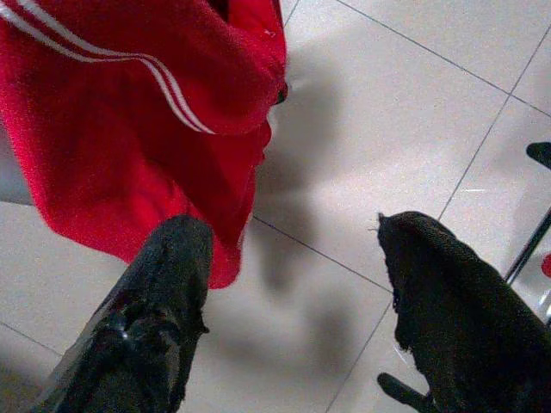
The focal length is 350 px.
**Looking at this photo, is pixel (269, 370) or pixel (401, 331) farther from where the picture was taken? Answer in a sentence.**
Comparing pixel (269, 370) with pixel (401, 331), the object at greater depth is pixel (269, 370).

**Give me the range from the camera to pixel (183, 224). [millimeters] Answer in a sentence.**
The distance from the camera to pixel (183, 224) is 85 mm.

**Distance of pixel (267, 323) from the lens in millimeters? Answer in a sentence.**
Looking through the camera, pixel (267, 323) is about 856 mm away.

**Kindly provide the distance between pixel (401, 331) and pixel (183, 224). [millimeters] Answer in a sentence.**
The distance from pixel (401, 331) to pixel (183, 224) is 59 mm.

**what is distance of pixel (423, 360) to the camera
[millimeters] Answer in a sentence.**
Pixel (423, 360) appears at a camera distance of 75 mm.

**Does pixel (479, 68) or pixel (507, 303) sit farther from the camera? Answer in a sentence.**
In this photo, of pixel (479, 68) and pixel (507, 303), the more distant one is pixel (479, 68).

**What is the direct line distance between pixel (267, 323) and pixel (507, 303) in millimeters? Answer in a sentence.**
Pixel (507, 303) lies at a distance from pixel (267, 323) of about 844 mm.

